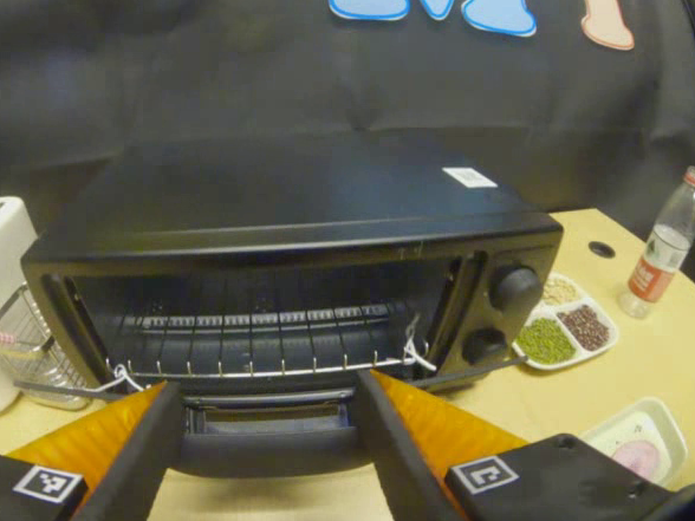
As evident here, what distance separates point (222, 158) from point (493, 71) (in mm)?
444

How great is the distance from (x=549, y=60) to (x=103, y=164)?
731 mm

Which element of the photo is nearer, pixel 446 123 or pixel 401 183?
pixel 401 183

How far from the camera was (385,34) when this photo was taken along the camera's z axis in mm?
419

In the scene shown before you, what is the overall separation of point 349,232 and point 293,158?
0.444 feet

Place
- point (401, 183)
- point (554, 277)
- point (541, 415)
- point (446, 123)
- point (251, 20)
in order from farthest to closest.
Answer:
1. point (446, 123)
2. point (554, 277)
3. point (251, 20)
4. point (541, 415)
5. point (401, 183)

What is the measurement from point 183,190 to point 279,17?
320 millimetres

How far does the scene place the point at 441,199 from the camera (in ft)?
0.788

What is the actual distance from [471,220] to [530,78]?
470mm

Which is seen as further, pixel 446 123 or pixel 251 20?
pixel 446 123

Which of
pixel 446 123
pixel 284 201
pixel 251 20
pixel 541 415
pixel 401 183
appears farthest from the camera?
pixel 446 123

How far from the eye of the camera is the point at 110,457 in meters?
0.081

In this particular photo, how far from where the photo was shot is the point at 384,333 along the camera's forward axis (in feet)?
1.170

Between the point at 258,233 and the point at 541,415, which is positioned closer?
the point at 258,233

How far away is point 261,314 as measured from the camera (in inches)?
14.17

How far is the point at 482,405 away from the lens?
317 millimetres

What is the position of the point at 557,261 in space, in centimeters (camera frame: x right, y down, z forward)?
(32.1, 1.2, 51.2)

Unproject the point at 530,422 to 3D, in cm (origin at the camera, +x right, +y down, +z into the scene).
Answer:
(17.9, 17.2, 29.4)

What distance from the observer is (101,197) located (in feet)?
0.742

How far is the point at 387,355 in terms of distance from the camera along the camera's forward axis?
337mm

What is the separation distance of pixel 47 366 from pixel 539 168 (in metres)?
0.757

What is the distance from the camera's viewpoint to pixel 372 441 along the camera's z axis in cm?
12.8

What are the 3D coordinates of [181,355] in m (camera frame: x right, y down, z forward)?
(-0.145, 0.102, 0.311)
